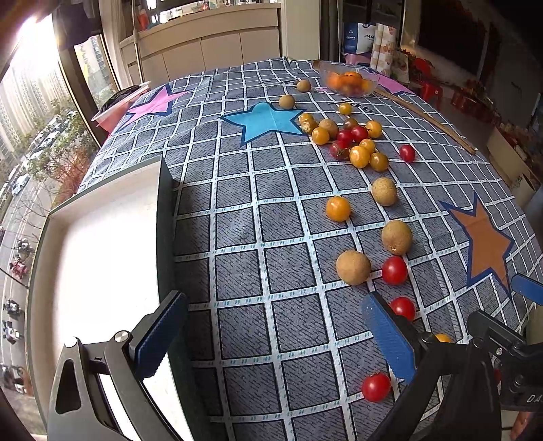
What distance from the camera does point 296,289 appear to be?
0.476ft

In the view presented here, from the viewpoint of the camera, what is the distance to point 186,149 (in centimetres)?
24.7

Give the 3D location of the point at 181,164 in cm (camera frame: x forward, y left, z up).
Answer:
(22.7, 11.2, 8.2)

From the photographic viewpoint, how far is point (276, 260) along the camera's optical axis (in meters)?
0.159

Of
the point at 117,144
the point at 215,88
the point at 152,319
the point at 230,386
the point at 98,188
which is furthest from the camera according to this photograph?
the point at 215,88

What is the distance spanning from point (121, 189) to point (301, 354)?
250 millimetres

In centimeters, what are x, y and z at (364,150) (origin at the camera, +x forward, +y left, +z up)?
(19.7, -9.7, 8.7)

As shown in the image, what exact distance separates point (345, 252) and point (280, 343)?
7.7 cm

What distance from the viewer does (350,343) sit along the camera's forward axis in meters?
0.122

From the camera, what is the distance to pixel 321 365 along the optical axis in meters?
0.116

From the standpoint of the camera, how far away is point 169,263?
0.143 m

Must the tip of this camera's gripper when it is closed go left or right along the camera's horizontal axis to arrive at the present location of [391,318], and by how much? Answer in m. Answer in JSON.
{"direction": "right", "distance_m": 0.052}

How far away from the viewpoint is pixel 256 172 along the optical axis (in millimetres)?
211

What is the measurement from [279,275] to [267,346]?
0.052 meters

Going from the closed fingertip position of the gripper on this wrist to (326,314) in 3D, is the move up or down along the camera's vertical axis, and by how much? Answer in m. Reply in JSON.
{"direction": "down", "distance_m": 0.023}

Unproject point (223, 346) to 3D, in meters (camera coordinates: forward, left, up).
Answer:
(0.125, 0.035, -0.078)

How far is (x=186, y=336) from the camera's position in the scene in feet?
0.418

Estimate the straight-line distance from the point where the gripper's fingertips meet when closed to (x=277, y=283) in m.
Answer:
0.018

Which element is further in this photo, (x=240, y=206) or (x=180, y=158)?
(x=180, y=158)

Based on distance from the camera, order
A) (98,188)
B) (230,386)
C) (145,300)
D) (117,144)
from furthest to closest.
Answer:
1. (117,144)
2. (98,188)
3. (145,300)
4. (230,386)

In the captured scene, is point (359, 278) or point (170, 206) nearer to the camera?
point (359, 278)

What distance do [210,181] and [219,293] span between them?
117mm

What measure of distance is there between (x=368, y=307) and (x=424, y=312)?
77 mm

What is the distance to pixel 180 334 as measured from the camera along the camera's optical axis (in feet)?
0.393

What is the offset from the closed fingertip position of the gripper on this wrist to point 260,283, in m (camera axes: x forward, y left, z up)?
(0.018, 0.010, -0.003)

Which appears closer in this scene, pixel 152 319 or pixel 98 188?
pixel 152 319

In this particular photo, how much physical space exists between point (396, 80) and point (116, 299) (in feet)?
7.630
